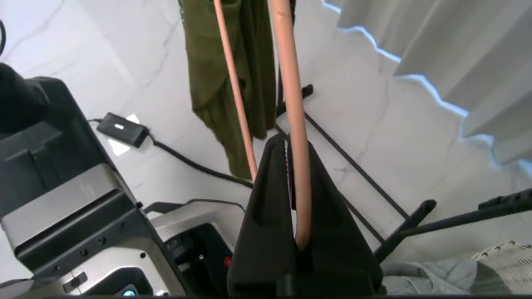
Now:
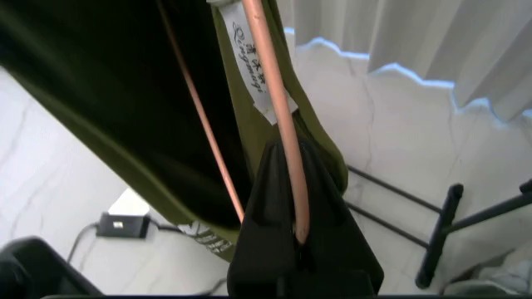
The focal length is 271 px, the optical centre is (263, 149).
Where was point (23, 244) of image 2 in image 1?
[49, 80]
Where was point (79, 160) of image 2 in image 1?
[101, 59]
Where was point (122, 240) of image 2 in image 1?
[118, 141]
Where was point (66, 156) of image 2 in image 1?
[90, 51]
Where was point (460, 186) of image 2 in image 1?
[434, 202]
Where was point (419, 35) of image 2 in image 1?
[455, 54]
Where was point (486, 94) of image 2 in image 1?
[493, 131]
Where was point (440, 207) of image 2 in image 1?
[409, 214]
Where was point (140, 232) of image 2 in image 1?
[135, 141]
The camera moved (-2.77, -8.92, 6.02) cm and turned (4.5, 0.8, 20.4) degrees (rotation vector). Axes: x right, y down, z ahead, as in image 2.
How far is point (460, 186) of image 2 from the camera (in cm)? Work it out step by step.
Match in image 1: (434, 202)
Lens distortion: small
Corrected for the turn = (434, 202) rotated by (-4.5, -0.8, -20.4) degrees = (442, 161)
Parallax in y = 161 − 186 = -25 px
Pixels from centre = 161 − 149 = 12 px
Depth = (focal length × move down − pixels from centre × move ahead) ÷ parallax = (271 × (-8.92) − 12 × 6.02) ÷ (-25) = (-2417.32 − 72.24) ÷ (-25) = -2489.56 ÷ (-25) = 99.6 cm
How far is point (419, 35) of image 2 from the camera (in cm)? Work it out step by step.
Match in image 1: (455, 54)
Lens distortion: small
Corrected for the turn = (455, 54) rotated by (-4.5, -0.8, -20.4) degrees = (404, 20)
Parallax in x = 404 − 419 = -15 px
Pixels from centre = 404 − 263 = 141 px
Depth = (focal length × move right − pixels from centre × move ahead) ÷ parallax = (271 × (-2.77) − 141 × 6.02) ÷ (-15) = (-750.67 − 848.82) ÷ (-15) = -1599.49 ÷ (-15) = 106.6 cm
